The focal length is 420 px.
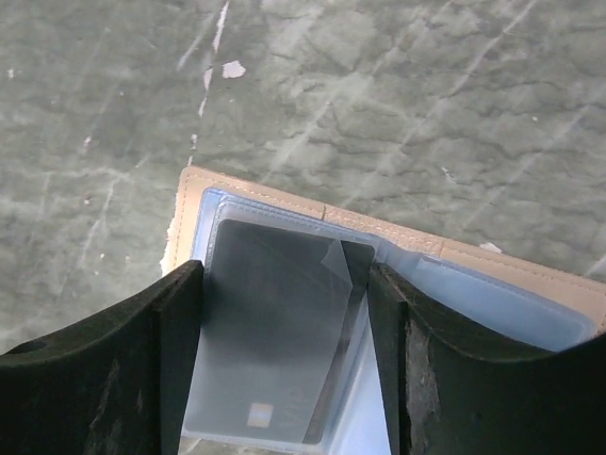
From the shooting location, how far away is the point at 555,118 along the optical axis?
0.129 metres

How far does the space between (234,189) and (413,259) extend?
72 millimetres

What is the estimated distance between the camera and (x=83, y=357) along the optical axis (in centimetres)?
6.8

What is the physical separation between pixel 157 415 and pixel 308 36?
124 mm

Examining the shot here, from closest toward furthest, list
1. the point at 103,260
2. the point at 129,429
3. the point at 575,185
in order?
the point at 129,429 < the point at 575,185 < the point at 103,260

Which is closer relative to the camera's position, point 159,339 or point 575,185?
point 159,339

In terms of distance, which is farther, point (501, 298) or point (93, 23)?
point (93, 23)

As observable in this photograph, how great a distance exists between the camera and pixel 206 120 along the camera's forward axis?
0.160 metres

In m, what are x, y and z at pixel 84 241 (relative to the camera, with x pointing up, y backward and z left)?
(-0.006, -0.189, 0.099)

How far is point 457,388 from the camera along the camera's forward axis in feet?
0.222

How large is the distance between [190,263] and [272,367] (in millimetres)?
49

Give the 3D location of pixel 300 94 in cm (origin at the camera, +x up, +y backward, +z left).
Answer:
(4.7, -14.8, 0.1)

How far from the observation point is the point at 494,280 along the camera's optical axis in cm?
14.4

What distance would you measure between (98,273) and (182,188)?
0.202 feet

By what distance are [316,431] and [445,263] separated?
8.2cm

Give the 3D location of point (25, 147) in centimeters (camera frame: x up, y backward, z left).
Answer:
(3.6, -18.7, 12.6)

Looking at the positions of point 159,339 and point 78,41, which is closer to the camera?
point 159,339

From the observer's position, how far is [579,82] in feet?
0.410

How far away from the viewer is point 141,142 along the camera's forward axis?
0.170m

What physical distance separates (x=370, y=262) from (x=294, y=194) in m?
0.038

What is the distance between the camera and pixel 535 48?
0.126 metres

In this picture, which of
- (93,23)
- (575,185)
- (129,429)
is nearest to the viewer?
(129,429)

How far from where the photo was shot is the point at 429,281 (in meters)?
0.148
